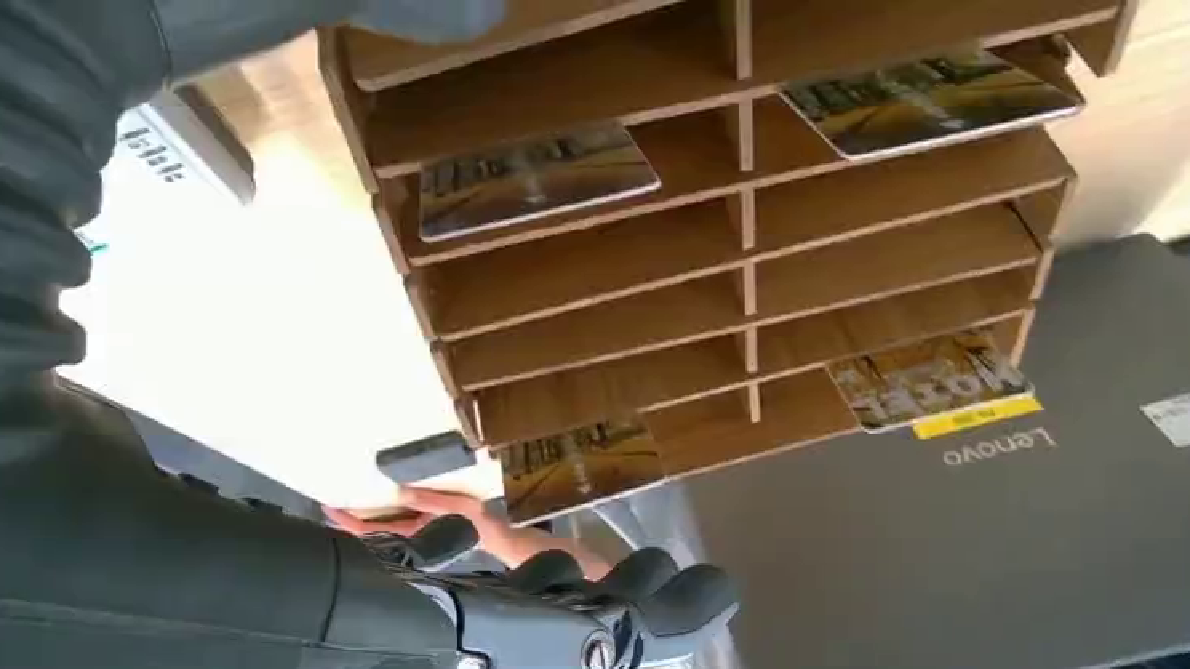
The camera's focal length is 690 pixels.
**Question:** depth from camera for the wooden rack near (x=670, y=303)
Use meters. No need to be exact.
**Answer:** 0.23 meters

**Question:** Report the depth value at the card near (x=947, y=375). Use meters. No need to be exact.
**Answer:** 0.23 meters

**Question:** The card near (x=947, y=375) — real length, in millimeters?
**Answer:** 53 millimeters

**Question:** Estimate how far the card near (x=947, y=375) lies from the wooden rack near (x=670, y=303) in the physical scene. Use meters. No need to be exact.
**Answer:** 0.09 meters

